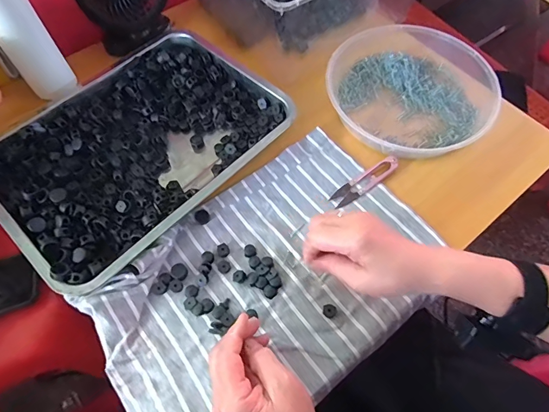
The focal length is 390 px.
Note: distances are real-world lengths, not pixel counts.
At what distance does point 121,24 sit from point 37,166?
0.789 ft

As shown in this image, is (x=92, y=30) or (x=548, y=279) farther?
(x=92, y=30)

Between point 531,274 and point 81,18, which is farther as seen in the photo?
point 81,18

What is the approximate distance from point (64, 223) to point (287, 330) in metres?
0.27

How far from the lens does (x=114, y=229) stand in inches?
17.69

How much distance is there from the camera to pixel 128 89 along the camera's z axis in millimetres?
549

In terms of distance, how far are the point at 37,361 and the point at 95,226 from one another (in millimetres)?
219

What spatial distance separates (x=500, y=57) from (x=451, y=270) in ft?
4.48

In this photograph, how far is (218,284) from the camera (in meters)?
0.43

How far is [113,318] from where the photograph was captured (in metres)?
0.40

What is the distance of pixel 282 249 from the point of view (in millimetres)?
448

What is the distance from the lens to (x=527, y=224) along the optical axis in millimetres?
1015

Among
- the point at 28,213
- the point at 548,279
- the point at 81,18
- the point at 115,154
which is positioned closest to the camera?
the point at 548,279

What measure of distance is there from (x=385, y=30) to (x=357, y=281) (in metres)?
0.42

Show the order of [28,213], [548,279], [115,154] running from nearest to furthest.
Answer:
1. [548,279]
2. [28,213]
3. [115,154]

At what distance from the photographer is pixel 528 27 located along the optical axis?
1.24 meters

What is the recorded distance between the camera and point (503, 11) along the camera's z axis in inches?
50.11

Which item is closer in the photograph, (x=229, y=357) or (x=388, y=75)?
(x=229, y=357)

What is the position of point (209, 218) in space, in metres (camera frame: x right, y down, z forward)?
(-0.076, 0.015, 0.469)

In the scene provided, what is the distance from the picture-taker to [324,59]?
58.8 cm

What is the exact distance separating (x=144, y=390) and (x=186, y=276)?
11.7 centimetres

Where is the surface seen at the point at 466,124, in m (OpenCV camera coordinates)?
(0.260, -0.110, 0.512)

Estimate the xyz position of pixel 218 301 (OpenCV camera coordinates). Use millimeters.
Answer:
(-59, 102, 425)
